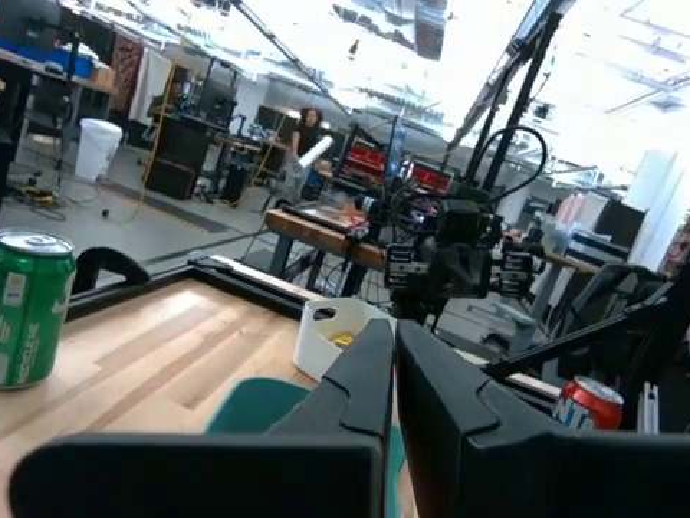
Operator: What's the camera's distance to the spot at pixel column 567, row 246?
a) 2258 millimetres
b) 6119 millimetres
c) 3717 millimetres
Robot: c) 3717 millimetres
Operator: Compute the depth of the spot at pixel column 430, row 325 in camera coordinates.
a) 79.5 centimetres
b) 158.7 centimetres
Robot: a) 79.5 centimetres
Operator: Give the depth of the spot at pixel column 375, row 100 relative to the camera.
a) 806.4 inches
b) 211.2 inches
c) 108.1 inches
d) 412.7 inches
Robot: b) 211.2 inches
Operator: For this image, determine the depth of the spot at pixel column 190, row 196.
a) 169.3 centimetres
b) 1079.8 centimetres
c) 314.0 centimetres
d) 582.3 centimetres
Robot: d) 582.3 centimetres
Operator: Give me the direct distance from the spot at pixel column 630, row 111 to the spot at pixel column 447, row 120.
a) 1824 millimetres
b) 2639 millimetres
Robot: a) 1824 millimetres
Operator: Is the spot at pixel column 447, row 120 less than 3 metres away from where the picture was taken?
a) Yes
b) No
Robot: b) No
